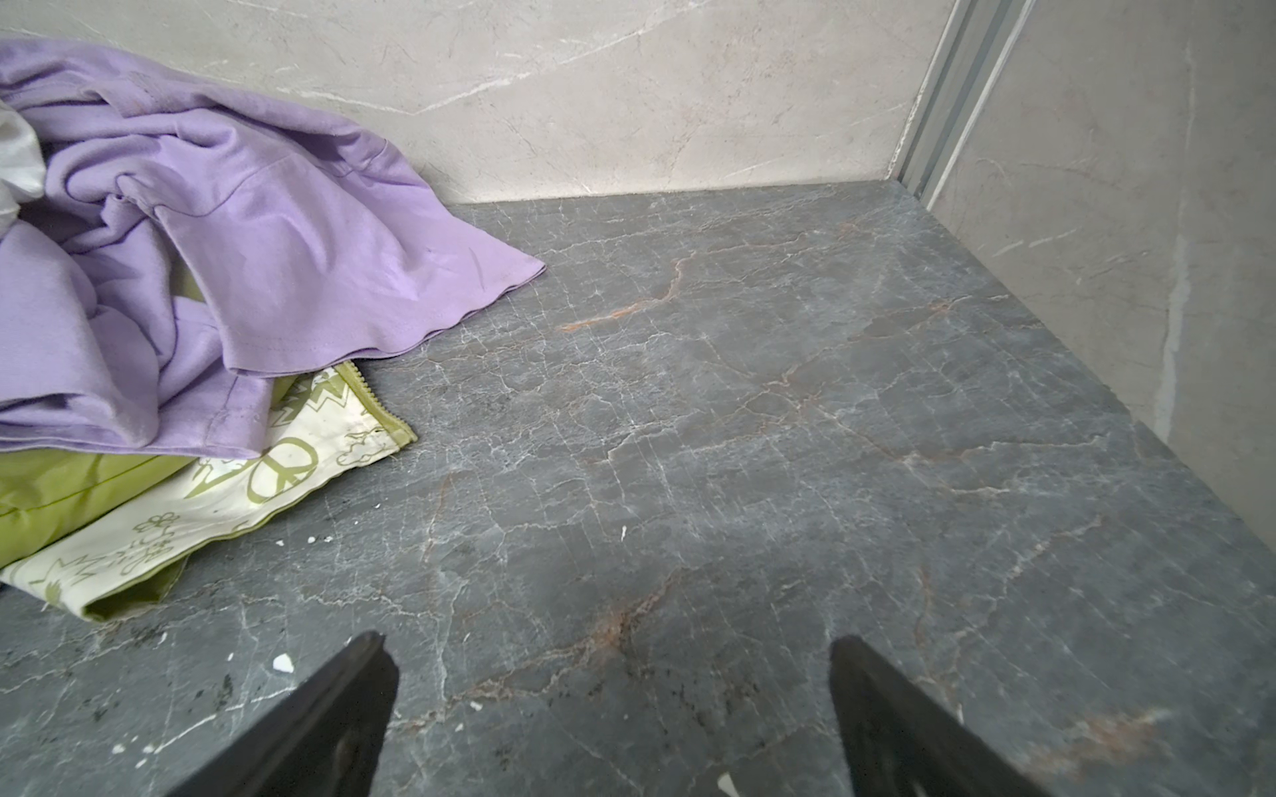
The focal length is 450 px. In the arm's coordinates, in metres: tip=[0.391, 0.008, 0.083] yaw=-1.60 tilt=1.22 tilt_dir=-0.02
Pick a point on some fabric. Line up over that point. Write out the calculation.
Fabric: pixel (113, 568)
Going straight down, the gripper lands at: (613, 726)
Offset right in the image: about -0.188 m
Offset up in the image: about 0.046 m
Image right, in the arm's axes = (cos(yaw), sin(yaw)) = (cos(-1.60), sin(-1.60)) = (-0.029, -1.000)
Image up, in the arm's axes = (-sin(yaw), cos(yaw)) = (1.000, -0.029)
Move = offset right * image right + offset up * image up = -0.188 * (-0.029, -1.000) + 0.046 * (1.000, -0.029) = (0.051, 0.187) m
New position = tip + move = (0.391, 0.008) + (0.051, 0.187) = (0.442, 0.195) m
Length of the move = sqrt(0.051^2 + 0.187^2) = 0.194 m
Lined up before the move (within 0.02 m)? 0.194 >= 0.02, so no
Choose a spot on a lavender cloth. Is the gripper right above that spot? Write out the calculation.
Lavender cloth: pixel (334, 264)
Going straight down, the gripper lands at: (613, 726)
Offset right in the image: about -0.174 m
Offset up in the image: about 0.225 m
Image right, in the arm's axes = (cos(yaw), sin(yaw)) = (cos(-1.60), sin(-1.60)) = (-0.029, -1.000)
Image up, in the arm's axes = (-sin(yaw), cos(yaw)) = (1.000, -0.029)
Move = offset right * image right + offset up * image up = -0.174 * (-0.029, -1.000) + 0.225 * (1.000, -0.029) = (0.230, 0.167) m
New position = tip + move = (0.391, 0.008) + (0.230, 0.167) = (0.621, 0.175) m
Length of the move = sqrt(0.230^2 + 0.167^2) = 0.284 m
Lined up (within 0.02 m)? 0.284 >= 0.02, so no
